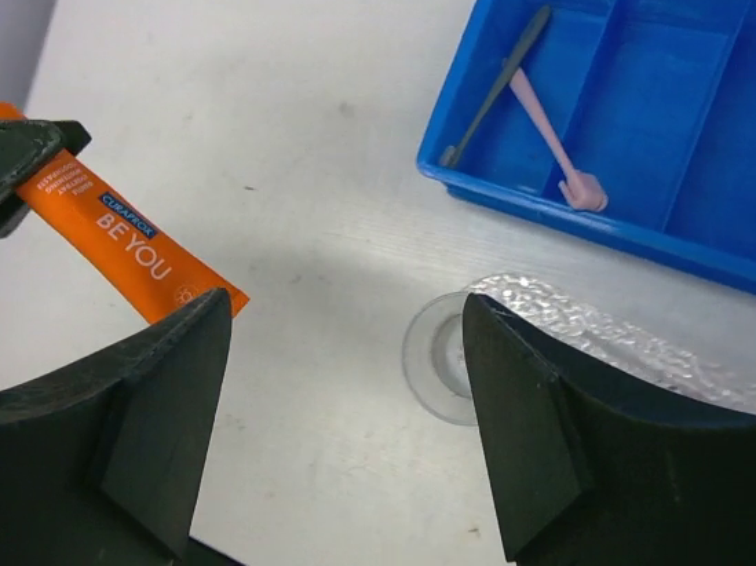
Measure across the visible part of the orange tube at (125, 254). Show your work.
Physical size: about 3.4 cm
Edge pixels: (106, 278), (151, 222)
Size in pixels = sqrt((151 - 106)^2 + (278 - 222)^2) = 72 px
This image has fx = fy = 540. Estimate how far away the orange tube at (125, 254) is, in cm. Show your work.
Distance from the camera = focal length * physical size / size in pixels = 540 * 3.4 / 72 = 25.5 cm
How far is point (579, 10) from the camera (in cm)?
45.5
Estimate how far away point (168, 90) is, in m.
0.633
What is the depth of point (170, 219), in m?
0.599
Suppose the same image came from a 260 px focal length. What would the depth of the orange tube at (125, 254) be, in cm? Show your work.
Distance from the camera = focal length * physical size / size in pixels = 260 * 3.4 / 72 = 12.3 cm
